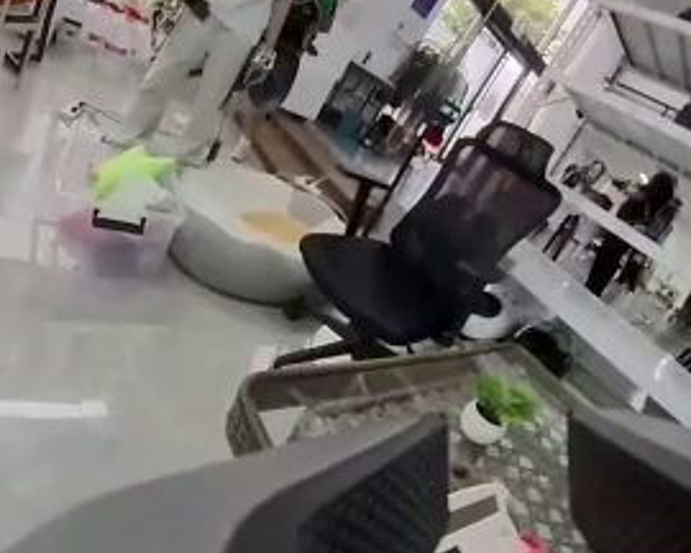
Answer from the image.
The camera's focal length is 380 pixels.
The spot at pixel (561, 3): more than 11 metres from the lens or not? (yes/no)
no

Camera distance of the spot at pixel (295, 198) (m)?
The z-distance from the camera to the spot at pixel (295, 198) is 2.22 metres.

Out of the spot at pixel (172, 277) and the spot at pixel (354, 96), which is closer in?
Between the spot at pixel (354, 96) and the spot at pixel (172, 277), the nearer to the camera turns out to be the spot at pixel (172, 277).

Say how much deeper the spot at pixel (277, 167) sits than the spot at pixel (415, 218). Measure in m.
The extra depth of the spot at pixel (277, 167) over the spot at pixel (415, 218) is 1.40 metres.

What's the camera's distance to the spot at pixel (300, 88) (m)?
The camera depth at the spot at pixel (300, 88) is 3.70 metres.

